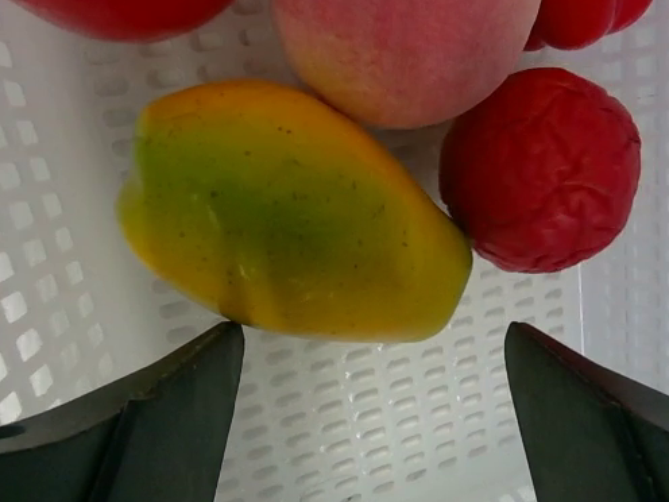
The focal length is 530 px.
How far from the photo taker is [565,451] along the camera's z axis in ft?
0.323

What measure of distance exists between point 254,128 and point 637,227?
17.7 cm

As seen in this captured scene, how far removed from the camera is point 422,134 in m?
0.194

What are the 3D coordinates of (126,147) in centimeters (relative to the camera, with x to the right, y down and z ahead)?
(-6.7, -3.3, 17.8)

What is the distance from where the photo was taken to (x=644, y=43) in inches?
7.77

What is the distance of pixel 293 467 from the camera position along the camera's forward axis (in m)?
0.220

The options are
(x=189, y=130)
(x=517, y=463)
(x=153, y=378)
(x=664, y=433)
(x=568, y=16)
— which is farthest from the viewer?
(x=517, y=463)

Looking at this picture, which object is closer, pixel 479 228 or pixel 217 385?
pixel 217 385

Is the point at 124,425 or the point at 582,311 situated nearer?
the point at 124,425

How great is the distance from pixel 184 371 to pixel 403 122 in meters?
0.085

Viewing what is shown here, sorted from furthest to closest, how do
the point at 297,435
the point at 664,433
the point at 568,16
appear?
the point at 297,435, the point at 568,16, the point at 664,433

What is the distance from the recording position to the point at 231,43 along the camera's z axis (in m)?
0.177

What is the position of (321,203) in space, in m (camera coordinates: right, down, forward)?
(-0.003, -0.011, 0.125)

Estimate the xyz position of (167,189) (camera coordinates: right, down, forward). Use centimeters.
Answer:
(-3.8, -1.4, 12.4)

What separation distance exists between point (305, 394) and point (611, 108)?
151 millimetres

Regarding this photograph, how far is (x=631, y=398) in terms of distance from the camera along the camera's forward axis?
84 millimetres

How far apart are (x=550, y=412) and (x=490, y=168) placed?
0.073 m

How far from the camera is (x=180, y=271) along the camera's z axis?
133 millimetres

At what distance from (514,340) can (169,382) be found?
0.087m

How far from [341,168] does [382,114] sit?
2.4 centimetres

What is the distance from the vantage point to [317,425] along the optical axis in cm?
21.8

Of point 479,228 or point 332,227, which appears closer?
point 332,227

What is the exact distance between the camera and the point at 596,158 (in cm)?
14.3
